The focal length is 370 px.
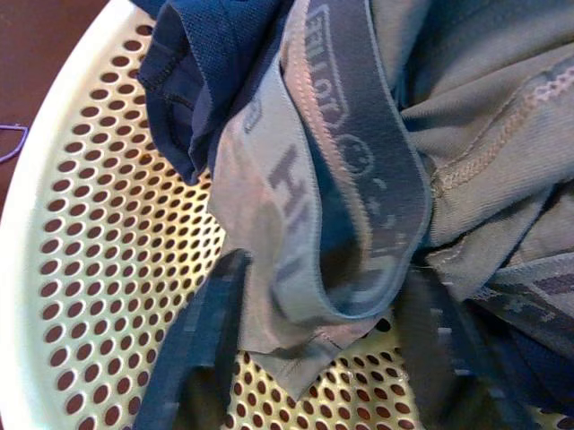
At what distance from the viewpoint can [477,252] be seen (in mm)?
85

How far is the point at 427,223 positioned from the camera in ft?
0.278

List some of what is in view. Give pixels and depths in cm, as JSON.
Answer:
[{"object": "pale green laundry basket", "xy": [63, 233], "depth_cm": 18.5}]

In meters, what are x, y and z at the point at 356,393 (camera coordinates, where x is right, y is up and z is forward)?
(0.034, -0.093, 0.188)

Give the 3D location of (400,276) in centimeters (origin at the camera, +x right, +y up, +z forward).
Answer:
(2.7, -1.5, 8.9)

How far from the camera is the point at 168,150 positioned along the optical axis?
0.656ft

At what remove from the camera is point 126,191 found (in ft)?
0.707

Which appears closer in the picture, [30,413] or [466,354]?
[466,354]

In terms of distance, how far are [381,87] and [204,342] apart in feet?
0.217

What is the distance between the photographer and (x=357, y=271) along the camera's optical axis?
95 millimetres

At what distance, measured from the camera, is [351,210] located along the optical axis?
10.3cm

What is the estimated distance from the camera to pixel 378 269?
92mm

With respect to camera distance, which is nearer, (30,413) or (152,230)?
(30,413)

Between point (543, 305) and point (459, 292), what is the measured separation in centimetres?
2.8

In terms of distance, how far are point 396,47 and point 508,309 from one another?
0.224ft

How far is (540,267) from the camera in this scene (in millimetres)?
85

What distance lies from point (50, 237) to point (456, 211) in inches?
7.21

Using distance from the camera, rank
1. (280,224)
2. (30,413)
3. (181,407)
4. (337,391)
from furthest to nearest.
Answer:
(337,391)
(30,413)
(280,224)
(181,407)
